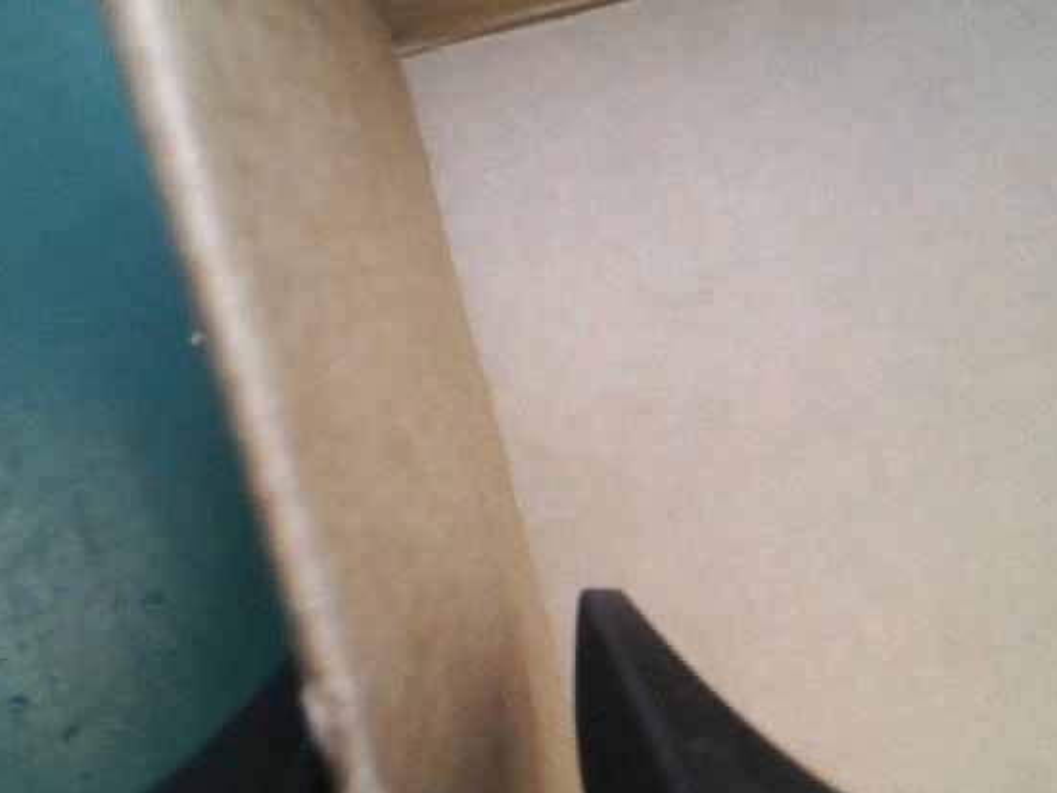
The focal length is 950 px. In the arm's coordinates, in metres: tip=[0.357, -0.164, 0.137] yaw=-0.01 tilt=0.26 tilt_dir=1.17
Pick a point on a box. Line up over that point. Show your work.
Box: pixel (689, 306)
Spot straight below the gripper: (454, 552)
Offset right in the picture ≈ 0.043 m
Offset up in the picture ≈ 0.043 m
Picture right, in the arm's axes = (cos(yaw), sin(yaw)) = (cos(-0.01), sin(-0.01)) = (1.000, -0.010)
Picture up, in the arm's axes = (-sin(yaw), cos(yaw)) = (0.010, 1.000)
Move = offset right × picture right + offset up × picture up = 0.043 × (1.000, -0.010) + 0.043 × (0.010, 1.000) = (0.043, 0.043) m
New position = tip + move = (0.357, -0.164) + (0.043, 0.043) = (0.400, -0.121) m
Length of the move = √(0.043² + 0.043²) = 0.061 m
Lined up to begin with (within 0.02 m)? 0.061 ≥ 0.02, so no
